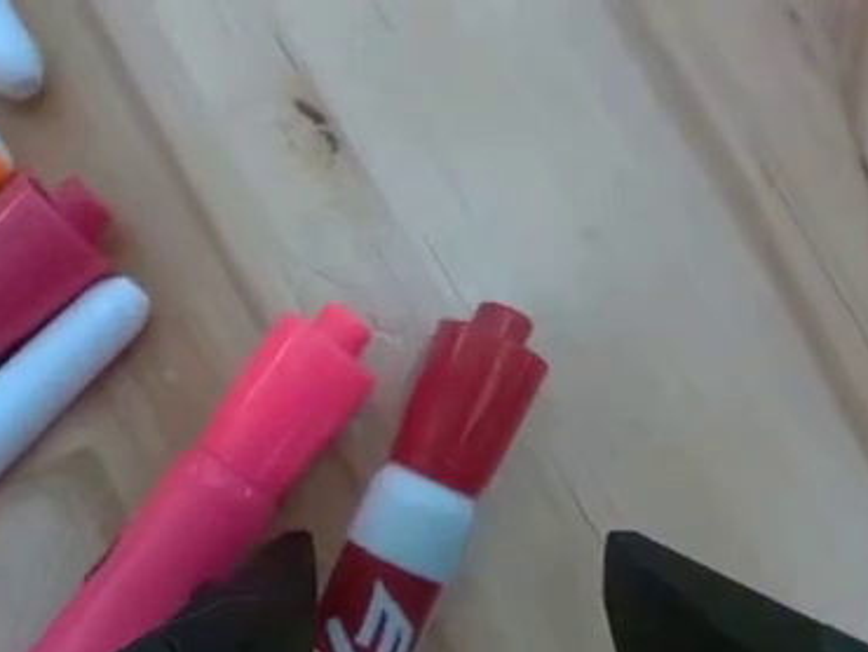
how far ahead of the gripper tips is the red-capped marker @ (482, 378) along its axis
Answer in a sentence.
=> Looking down the gripper's axis, the fingertips are behind the red-capped marker @ (482, 378) by 1.0 centimeters.
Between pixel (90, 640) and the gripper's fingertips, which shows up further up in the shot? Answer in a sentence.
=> The gripper's fingertips are further up in the shot.
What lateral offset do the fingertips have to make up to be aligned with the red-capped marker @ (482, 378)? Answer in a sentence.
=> Laterally, the red-capped marker @ (482, 378) lies away from the gripper tips by 0.3 centimeters right.
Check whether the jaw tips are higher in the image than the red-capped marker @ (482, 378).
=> No.
